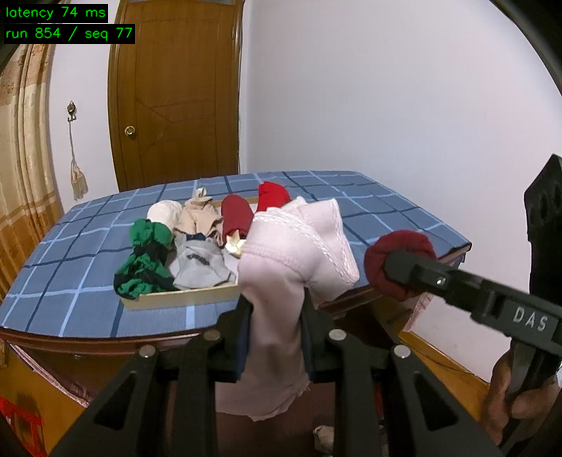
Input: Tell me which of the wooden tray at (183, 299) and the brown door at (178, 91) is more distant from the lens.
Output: The brown door.
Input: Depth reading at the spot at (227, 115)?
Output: Approximately 130.9cm.
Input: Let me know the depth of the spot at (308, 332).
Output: Approximately 8.2cm.
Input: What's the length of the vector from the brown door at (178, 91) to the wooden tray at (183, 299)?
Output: Approximately 136.1cm.
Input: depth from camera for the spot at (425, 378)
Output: Approximately 4.8cm.
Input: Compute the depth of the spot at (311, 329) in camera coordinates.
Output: Approximately 8.3cm.
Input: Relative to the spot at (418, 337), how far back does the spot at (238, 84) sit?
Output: Approximately 33.4cm.
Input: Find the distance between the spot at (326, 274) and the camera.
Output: Approximately 11.5cm.
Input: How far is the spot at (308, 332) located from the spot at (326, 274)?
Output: Approximately 4.1cm.
